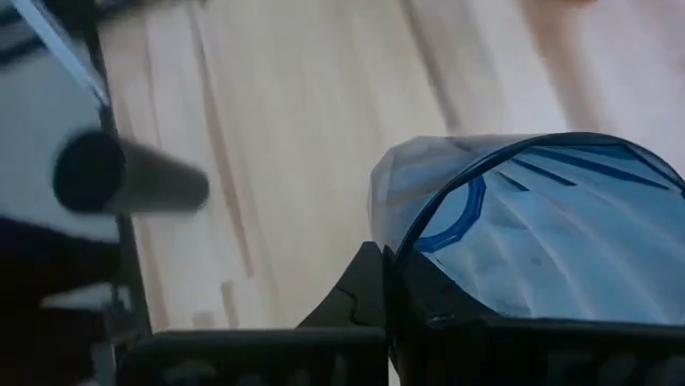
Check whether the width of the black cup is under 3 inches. Yep.
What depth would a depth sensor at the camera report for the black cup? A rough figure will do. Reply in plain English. The black cup is at a depth of 11 inches.
